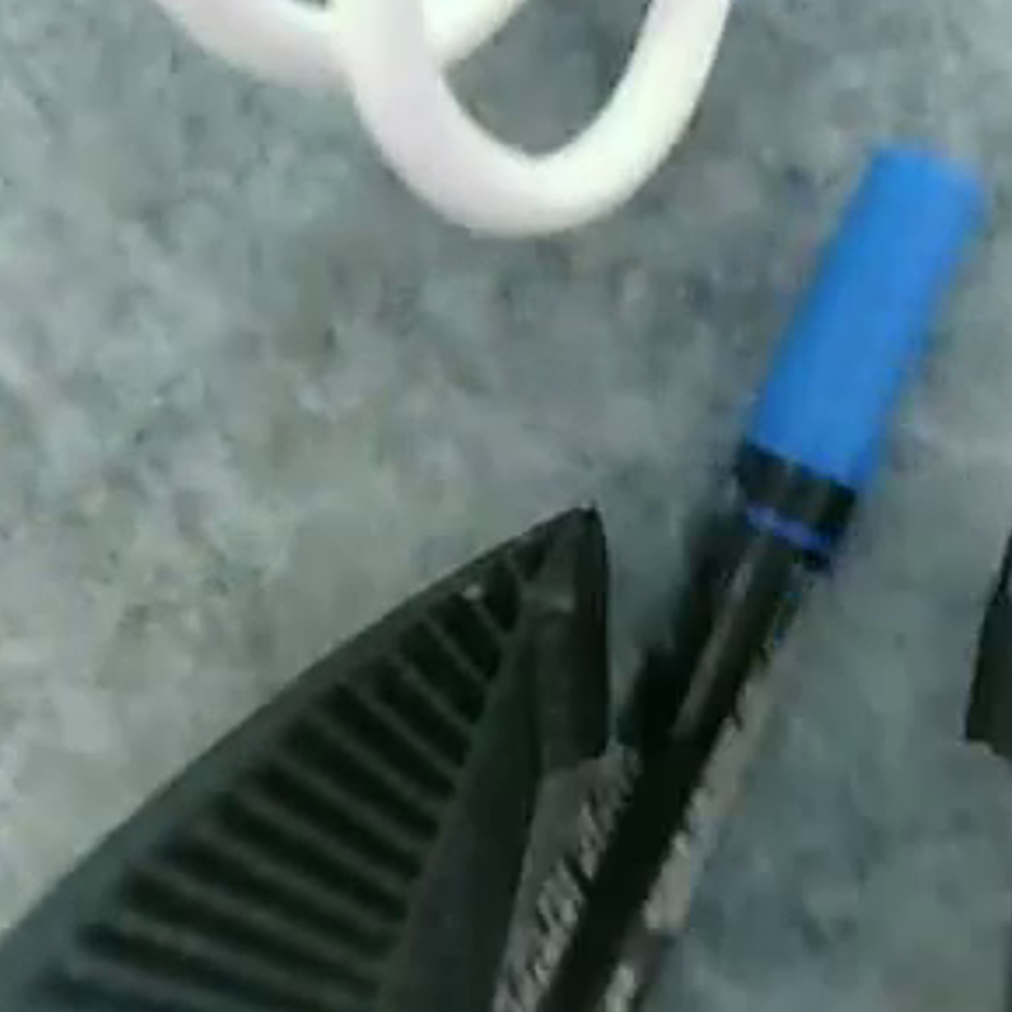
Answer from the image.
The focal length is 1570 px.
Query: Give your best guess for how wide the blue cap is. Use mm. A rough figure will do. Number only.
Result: 10
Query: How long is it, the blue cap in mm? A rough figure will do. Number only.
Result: 27
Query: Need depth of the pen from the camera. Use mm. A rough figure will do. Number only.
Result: 121
